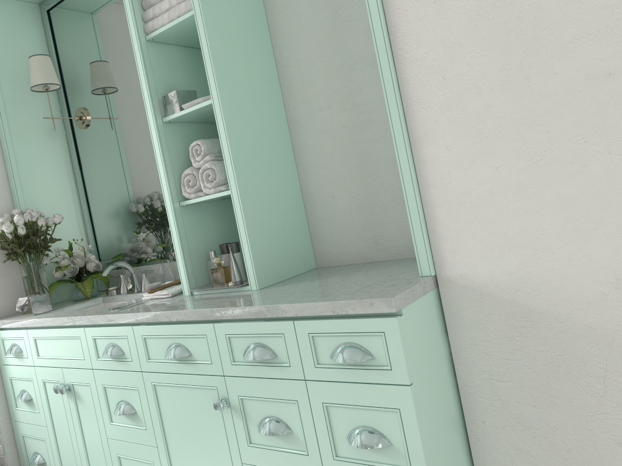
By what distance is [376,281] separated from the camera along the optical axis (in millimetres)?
1956

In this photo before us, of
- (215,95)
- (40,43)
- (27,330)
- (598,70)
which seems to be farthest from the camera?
(40,43)

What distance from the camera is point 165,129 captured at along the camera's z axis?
8.60ft

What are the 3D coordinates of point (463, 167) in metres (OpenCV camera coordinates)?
(0.49, -0.14, 1.75)

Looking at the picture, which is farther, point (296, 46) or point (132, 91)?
point (132, 91)

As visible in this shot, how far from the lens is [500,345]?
5.75ft

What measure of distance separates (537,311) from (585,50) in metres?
0.78

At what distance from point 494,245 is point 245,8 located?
1.61m

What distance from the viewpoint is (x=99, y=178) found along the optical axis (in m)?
3.66

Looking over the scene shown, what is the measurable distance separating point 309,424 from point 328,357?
274 millimetres

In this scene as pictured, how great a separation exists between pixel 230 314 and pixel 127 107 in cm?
190

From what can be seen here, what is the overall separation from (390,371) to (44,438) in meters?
2.40

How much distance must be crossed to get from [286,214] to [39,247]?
1.72m

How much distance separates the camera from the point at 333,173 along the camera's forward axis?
255 cm

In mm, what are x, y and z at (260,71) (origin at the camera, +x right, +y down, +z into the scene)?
(-238, -659, 2558)

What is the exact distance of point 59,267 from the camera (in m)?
3.40

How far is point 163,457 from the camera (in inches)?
95.0

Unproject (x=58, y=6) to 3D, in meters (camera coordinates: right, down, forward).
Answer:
(-1.73, -1.40, 3.68)

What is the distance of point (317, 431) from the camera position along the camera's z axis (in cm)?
186

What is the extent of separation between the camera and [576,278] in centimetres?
159

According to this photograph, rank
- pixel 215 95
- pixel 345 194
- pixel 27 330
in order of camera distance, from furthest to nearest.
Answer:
pixel 27 330 > pixel 345 194 > pixel 215 95

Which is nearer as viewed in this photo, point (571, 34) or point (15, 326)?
point (571, 34)
